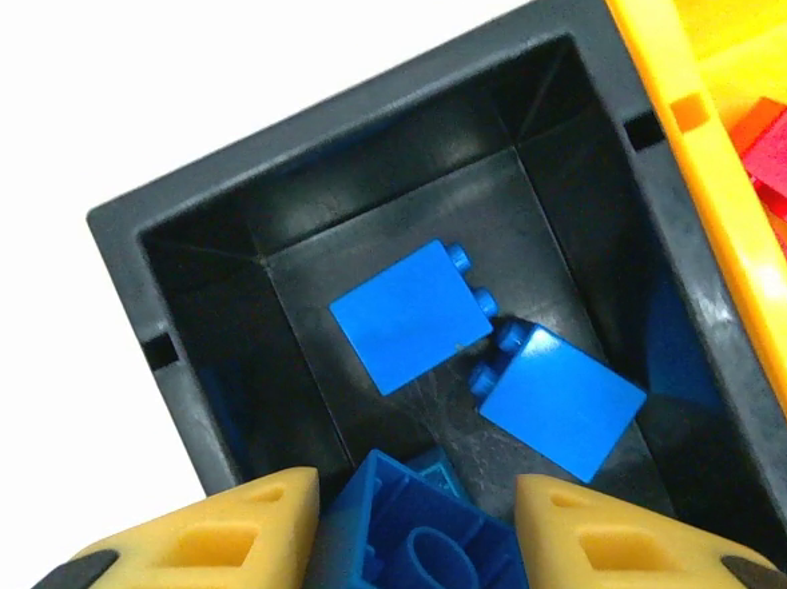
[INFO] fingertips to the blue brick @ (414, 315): 2.7 in
